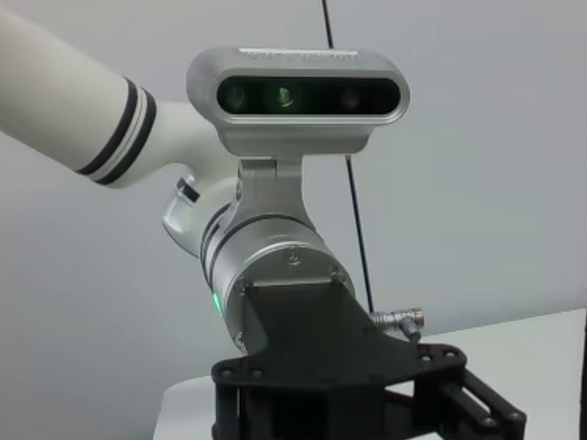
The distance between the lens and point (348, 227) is 84.8 centimetres.
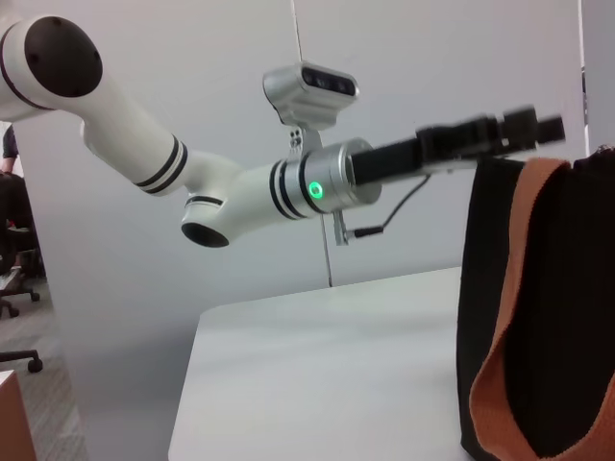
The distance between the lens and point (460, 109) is 84.8 centimetres.
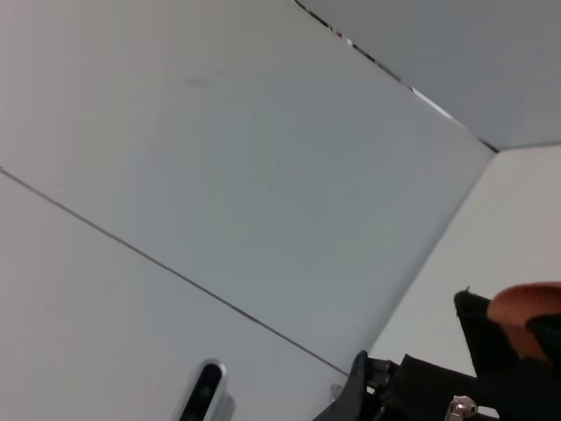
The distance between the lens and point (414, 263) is 80.8 centimetres.
